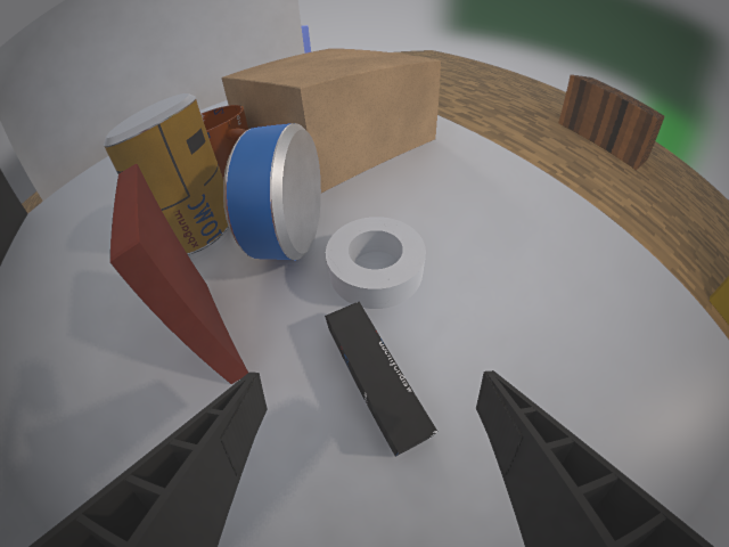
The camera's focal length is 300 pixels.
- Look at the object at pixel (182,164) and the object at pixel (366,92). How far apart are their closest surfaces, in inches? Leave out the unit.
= 2.4
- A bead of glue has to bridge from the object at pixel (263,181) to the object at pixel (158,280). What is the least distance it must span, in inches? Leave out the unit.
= 1.2
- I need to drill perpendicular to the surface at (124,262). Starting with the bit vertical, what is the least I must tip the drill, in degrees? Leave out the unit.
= 90
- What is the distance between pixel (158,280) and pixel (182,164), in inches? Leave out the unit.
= 4.6
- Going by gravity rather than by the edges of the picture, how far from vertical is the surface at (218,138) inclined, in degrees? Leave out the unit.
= 1
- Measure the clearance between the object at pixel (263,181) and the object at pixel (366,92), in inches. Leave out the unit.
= 0.5
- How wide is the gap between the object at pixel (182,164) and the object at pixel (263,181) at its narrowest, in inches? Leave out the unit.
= 1.6
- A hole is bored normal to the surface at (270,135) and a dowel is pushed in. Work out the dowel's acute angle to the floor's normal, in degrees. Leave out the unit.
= 6
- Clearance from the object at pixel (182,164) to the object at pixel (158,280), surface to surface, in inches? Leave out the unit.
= 1.4
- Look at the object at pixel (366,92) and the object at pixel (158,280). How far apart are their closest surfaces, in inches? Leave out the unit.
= 4.6
